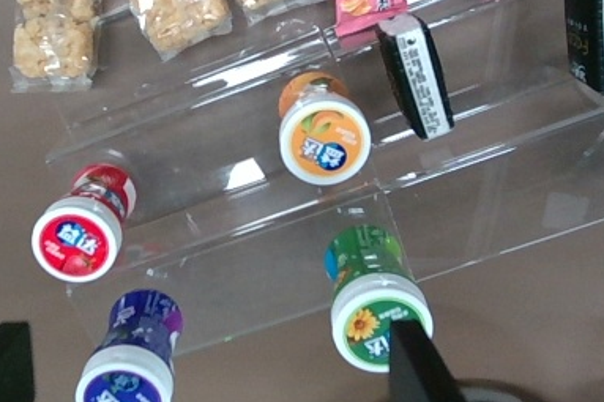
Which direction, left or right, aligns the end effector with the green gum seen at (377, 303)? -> Right.
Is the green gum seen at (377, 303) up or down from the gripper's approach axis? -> Down.
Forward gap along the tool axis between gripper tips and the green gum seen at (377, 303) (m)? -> About 0.166m.
